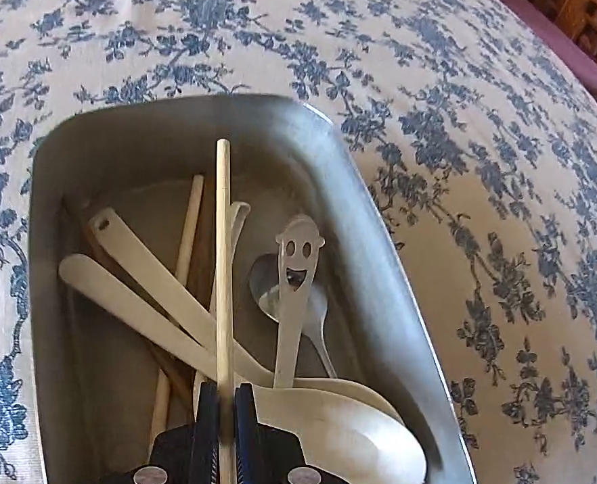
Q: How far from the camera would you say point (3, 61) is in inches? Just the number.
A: 9.2
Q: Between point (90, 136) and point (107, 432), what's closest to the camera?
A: point (107, 432)
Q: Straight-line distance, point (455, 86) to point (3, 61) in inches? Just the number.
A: 14.7
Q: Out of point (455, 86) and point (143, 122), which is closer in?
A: point (143, 122)
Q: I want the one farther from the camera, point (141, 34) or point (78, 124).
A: point (141, 34)
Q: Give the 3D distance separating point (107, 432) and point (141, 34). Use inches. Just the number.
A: 11.0
